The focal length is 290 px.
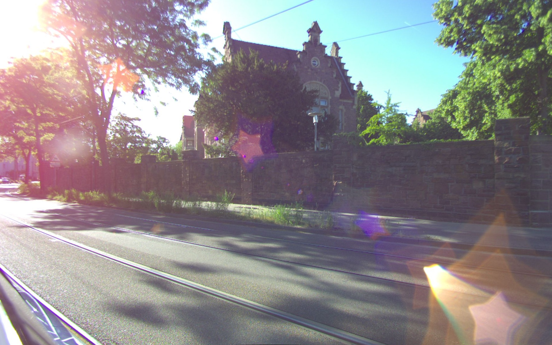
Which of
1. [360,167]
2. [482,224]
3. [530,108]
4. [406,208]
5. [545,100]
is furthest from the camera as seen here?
[530,108]

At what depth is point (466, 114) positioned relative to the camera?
47.9 feet

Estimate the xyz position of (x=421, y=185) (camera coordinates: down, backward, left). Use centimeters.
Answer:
(43, -888, -462)

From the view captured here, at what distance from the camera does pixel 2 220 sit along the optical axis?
33.7 ft

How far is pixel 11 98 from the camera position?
79.8ft

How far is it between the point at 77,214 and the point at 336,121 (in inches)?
621

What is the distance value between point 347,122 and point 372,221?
30.9 meters

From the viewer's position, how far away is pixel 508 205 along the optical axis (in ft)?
24.7

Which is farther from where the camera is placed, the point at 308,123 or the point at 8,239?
the point at 308,123

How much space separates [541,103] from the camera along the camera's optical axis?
16459 millimetres

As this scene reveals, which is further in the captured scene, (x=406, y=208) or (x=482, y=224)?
(x=406, y=208)

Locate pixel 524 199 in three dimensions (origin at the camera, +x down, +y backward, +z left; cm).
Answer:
(69, -733, -646)

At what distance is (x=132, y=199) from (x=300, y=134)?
10.9 metres

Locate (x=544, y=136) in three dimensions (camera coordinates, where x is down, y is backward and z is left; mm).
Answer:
(-843, -7220, -6858)

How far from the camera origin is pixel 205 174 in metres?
15.4

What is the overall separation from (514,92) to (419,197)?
12.2m

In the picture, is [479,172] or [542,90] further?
[542,90]

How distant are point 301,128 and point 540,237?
1351cm

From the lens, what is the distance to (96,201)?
612 inches

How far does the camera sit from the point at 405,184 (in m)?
9.18

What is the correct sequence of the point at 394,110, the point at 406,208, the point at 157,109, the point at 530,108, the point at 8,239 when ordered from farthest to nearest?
the point at 394,110, the point at 157,109, the point at 530,108, the point at 406,208, the point at 8,239

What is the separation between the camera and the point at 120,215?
12051 millimetres

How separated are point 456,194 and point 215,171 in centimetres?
1060
